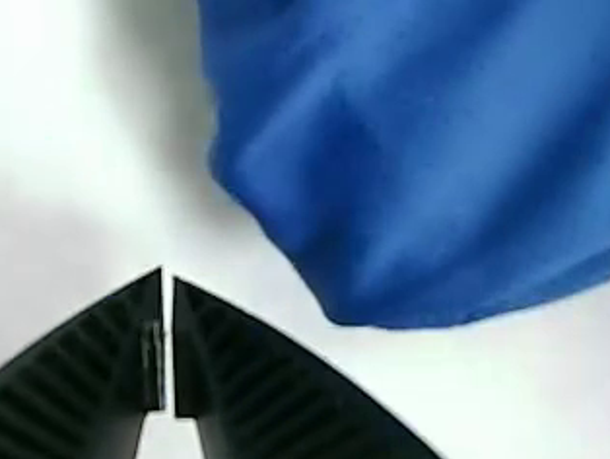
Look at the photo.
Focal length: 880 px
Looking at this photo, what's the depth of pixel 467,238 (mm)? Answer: Maybe 149 millimeters.
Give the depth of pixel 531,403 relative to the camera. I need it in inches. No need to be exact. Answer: Roughly 6 inches.
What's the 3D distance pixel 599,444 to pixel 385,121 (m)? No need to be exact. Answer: Roughly 0.07 meters.
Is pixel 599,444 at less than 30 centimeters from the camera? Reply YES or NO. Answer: YES
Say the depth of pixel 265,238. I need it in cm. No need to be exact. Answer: Maybe 15 centimeters.
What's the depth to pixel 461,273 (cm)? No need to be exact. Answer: Looks like 15 centimeters.
